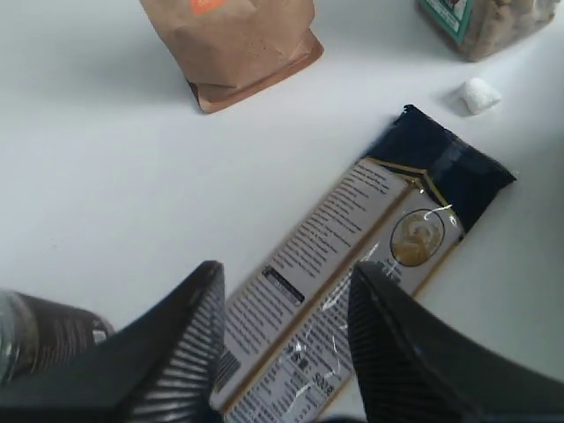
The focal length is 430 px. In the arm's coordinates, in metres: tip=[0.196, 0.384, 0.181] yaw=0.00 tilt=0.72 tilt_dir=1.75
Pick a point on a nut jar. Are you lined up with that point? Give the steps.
Nut jar: pixel (483, 18)
Spot straight below the gripper: (319, 336)
Error right in the image ≈ 0.130 m
Error up in the image ≈ 0.235 m
Image right, in the arm's axes = (cos(yaw), sin(yaw)) = (cos(0.00), sin(0.00)) = (1.000, 0.000)
Image up, in the arm's axes = (-sin(yaw), cos(yaw)) = (0.000, 1.000)
Move = error right × image right + error up × image up = 0.130 × (1.000, 0.000) + 0.235 × (0.000, 1.000) = (0.130, 0.235) m
New position = tip + move = (0.196, 0.384) + (0.130, 0.235) = (0.326, 0.619) m
Distance to move = √(0.130² + 0.235²) = 0.269 m
Lined up (within 0.02 m)? 0.269 ≥ 0.02, so no
